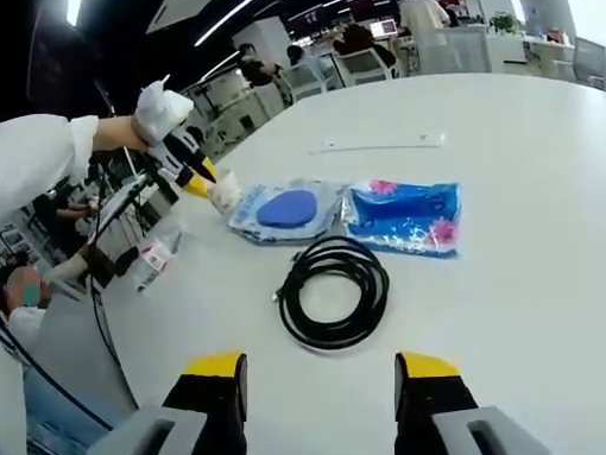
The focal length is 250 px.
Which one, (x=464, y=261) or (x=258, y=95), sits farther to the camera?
(x=258, y=95)

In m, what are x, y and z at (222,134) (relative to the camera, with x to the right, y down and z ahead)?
(-1.553, -1.803, 4.460)

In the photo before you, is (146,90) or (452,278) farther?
(146,90)

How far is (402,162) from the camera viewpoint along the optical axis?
36.8 centimetres

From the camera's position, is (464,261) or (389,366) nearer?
(389,366)

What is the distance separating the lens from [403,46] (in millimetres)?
2257

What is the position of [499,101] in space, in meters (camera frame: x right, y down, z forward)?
(0.456, -0.310, 0.400)

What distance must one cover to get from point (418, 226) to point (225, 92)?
5506 millimetres

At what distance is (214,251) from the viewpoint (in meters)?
0.412

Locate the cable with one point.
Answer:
(334, 289)

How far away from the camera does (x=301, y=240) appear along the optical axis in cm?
32.4

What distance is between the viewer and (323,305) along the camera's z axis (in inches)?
9.50

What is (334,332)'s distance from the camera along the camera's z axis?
205mm

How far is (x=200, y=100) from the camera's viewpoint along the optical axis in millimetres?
4505

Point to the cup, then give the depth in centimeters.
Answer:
[225, 191], 41.9 centimeters

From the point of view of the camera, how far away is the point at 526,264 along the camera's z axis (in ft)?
0.536

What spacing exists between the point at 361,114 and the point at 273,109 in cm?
339.7

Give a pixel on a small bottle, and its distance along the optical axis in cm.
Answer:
[157, 258], 43.5 cm

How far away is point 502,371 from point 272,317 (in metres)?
0.228

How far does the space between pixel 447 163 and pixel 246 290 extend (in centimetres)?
33.5
